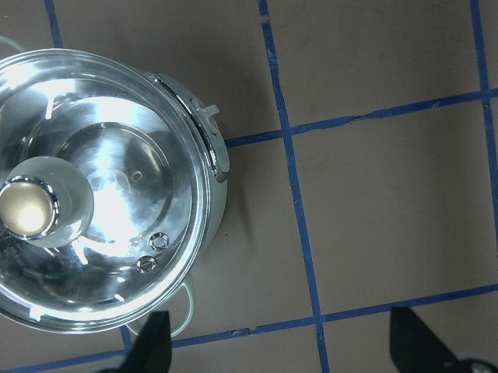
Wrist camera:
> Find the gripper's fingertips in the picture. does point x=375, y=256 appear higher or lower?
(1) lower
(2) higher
(2) higher
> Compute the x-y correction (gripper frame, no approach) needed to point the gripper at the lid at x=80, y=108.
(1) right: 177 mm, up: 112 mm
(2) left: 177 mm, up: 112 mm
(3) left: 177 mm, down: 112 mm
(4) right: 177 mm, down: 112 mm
(2) left: 177 mm, up: 112 mm
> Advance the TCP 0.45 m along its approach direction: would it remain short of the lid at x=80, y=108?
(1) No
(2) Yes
(1) No
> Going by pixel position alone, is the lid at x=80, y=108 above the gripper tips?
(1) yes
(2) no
(1) yes
